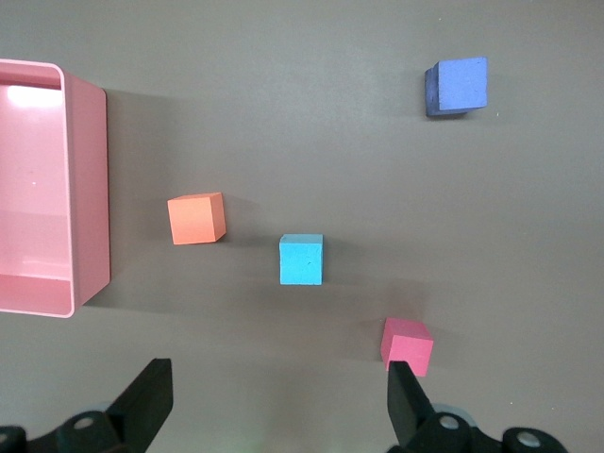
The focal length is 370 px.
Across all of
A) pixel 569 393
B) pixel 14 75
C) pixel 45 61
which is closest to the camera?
pixel 14 75

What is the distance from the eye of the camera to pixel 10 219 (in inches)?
22.42

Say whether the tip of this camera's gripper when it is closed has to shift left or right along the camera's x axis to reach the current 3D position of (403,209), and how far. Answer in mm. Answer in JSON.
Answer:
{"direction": "right", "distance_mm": 157}

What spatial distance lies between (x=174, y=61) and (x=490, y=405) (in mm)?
730

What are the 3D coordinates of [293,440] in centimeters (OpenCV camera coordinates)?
(-1.9, 36.5, 63.3)

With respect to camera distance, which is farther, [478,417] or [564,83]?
[478,417]

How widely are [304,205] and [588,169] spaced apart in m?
0.412

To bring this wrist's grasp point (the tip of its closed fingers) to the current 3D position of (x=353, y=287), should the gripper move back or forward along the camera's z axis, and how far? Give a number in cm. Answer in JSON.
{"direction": "forward", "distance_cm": 40.7}

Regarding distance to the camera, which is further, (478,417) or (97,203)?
(478,417)

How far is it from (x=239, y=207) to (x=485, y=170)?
36.5 centimetres

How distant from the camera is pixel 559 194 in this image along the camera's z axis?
1.737 ft

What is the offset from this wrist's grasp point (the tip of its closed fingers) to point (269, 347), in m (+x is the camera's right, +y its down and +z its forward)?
(-0.048, 0.130, 0.434)

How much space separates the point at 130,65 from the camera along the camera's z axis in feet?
1.702

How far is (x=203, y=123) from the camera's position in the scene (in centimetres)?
53.1

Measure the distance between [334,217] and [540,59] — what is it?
354 millimetres

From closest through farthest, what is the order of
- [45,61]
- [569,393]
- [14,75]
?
[14,75]
[45,61]
[569,393]

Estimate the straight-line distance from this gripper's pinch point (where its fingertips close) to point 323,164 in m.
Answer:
0.405

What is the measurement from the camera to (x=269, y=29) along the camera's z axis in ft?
1.645

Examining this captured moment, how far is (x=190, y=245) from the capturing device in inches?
22.41

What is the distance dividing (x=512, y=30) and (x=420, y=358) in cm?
46.9

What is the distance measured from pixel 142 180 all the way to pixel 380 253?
37.9 centimetres

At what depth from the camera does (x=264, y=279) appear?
0.575m

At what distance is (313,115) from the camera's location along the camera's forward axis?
1.712 ft

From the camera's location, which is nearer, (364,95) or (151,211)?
(364,95)

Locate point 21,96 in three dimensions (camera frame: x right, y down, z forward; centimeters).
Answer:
(-41.5, -19.6, 53.0)

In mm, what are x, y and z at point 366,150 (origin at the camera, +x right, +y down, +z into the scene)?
(89, -116, 529)

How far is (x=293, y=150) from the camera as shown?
533 millimetres
